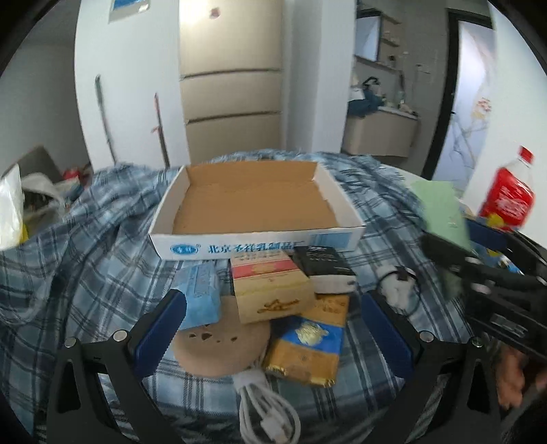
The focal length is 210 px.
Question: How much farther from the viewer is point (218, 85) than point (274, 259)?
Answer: about 0.646 m

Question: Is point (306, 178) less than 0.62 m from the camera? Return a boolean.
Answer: true

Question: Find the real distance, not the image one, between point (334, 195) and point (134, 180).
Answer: about 0.392 m

